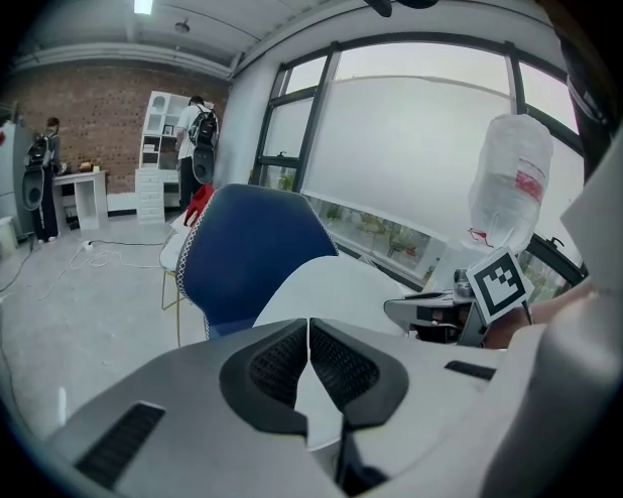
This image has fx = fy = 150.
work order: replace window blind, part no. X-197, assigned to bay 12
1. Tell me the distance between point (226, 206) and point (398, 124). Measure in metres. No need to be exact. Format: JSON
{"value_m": 1.41}
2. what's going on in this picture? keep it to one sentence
a gripper with black fingertips is held near a blue chair and a white surface in a bright room with big windows, while two people with backpacks stand in the background.
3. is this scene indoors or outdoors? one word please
indoors
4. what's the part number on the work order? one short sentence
the part number is X-197.
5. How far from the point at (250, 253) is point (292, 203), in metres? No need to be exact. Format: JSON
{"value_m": 0.19}
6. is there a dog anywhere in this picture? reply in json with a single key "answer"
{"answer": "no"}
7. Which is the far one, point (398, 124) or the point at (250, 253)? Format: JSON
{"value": "point (398, 124)"}
